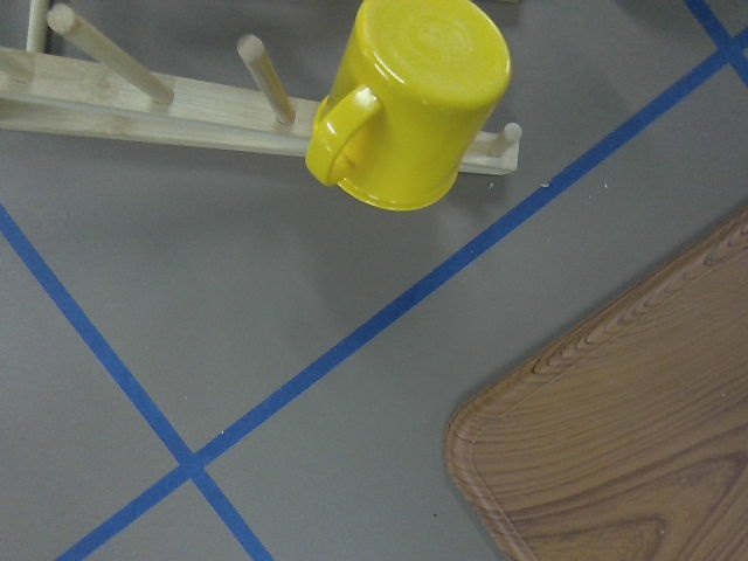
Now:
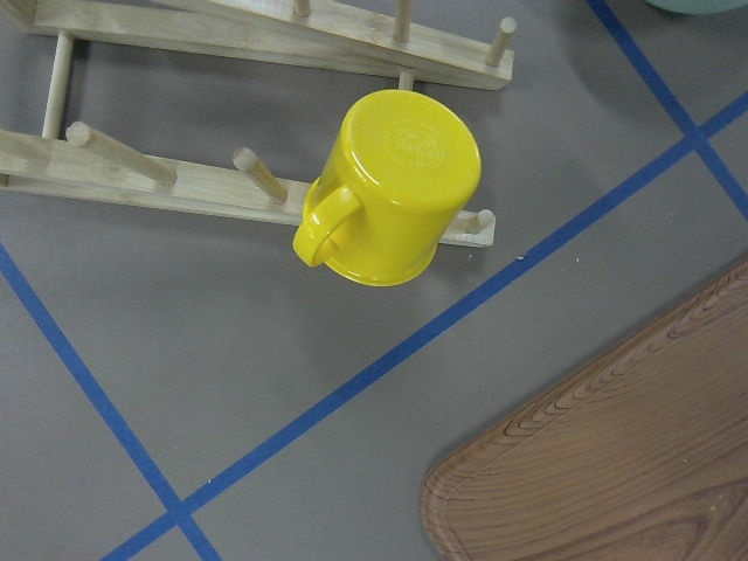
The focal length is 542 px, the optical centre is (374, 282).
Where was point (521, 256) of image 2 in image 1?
[546, 184]
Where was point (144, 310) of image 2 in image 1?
[144, 253]
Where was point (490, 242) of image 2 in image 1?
[514, 165]
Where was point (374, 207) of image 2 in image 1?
[395, 110]
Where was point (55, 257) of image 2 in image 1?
[46, 199]
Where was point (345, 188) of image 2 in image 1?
[363, 89]
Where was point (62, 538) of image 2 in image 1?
[69, 495]
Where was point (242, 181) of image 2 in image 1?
[246, 99]
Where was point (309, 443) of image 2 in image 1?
[325, 389]
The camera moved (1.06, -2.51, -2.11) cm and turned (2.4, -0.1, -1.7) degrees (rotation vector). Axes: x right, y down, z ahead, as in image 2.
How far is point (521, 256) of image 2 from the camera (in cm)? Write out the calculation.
In image 1: (546, 184)
Lens distortion: small
Without the rotation = (546, 184) rotated by (-2.4, 0.1, 1.7) degrees = (548, 212)
Disparity in y = 212 - 256 = -44 px
Pixels from centre = 212 - 282 = -70 px
Depth = (focal length · move down - pixels from centre · move ahead) / disparity = (542 · (-2.51) - (-70) · (-2.11)) / (-44) = (-1360.42 - 147.7) / (-44) = -1508.12 / (-44) = 34.3 cm
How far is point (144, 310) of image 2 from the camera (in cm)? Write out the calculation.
In image 1: (144, 253)
Lens distortion: small
Without the rotation = (144, 253) rotated by (-2.4, 0.1, 1.7) degrees = (146, 269)
Disparity in y = 269 - 310 = -41 px
Pixels from centre = 269 - 282 = -13 px
Depth = (focal length · move down - pixels from centre · move ahead) / disparity = (542 · (-2.51) - (-13) · (-2.11)) / (-41) = (-1360.42 - 27.43) / (-41) = -1387.85 / (-41) = 33.8 cm
